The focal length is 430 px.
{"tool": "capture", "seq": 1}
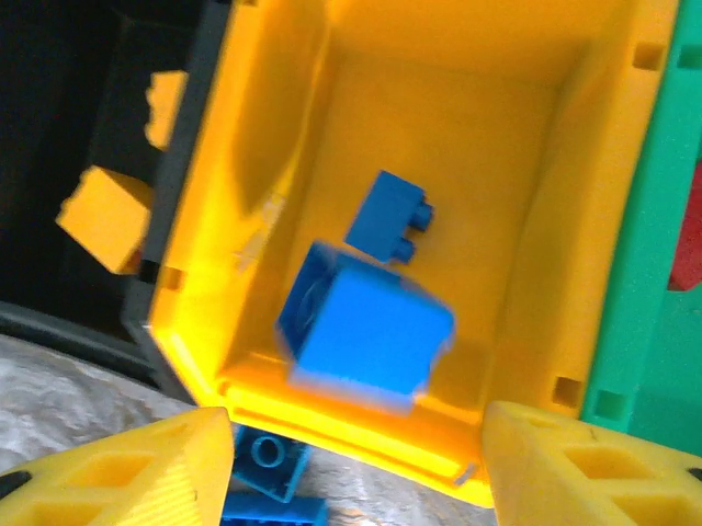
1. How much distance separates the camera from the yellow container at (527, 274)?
I'd estimate 0.164 metres.
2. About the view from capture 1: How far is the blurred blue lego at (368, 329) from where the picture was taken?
0.120 metres.
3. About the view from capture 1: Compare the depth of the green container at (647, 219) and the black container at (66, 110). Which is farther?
That's the black container.
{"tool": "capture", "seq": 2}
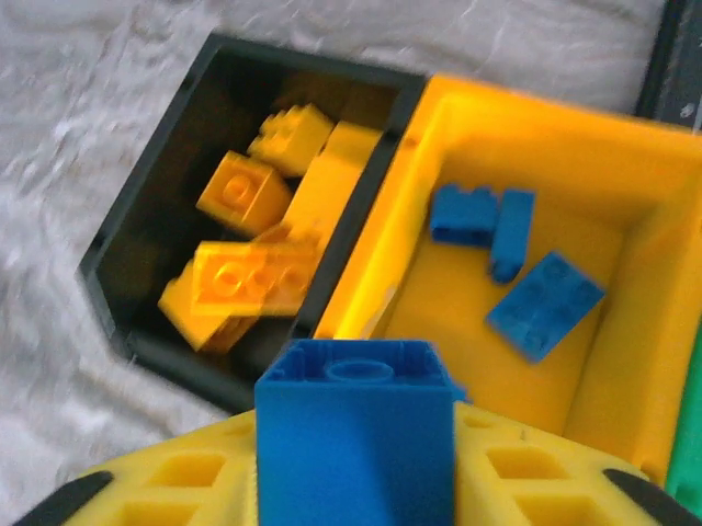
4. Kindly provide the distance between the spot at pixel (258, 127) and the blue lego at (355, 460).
0.242 metres
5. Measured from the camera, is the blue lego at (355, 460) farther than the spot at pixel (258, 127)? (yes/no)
no
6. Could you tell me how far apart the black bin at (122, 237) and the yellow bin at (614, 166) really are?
Best guess: 0.224 metres.
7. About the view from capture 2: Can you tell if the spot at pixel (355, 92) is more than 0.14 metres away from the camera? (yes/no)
yes
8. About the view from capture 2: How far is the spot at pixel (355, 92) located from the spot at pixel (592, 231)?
Looks like 0.144 metres.
